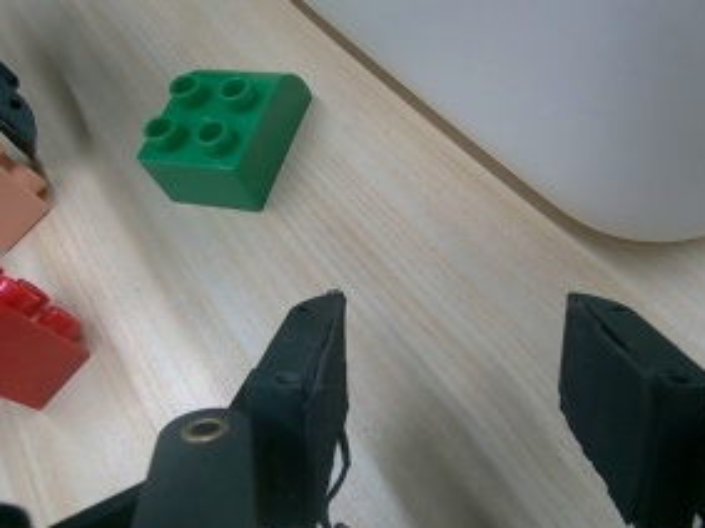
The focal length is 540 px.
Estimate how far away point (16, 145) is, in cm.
16.8
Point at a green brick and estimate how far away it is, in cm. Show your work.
Position in the image: (220, 135)
Edges: (188, 203), (245, 73)
Apparent size = sqrt((245 - 188)^2 + (203 - 73)^2) = 142 px
Actual size ≈ 4.1 cm
Depth = focal length * actual size / apparent size = 540 * 4.1 / 142 = 15.6 cm
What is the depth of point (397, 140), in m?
0.163
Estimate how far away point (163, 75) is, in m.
0.195
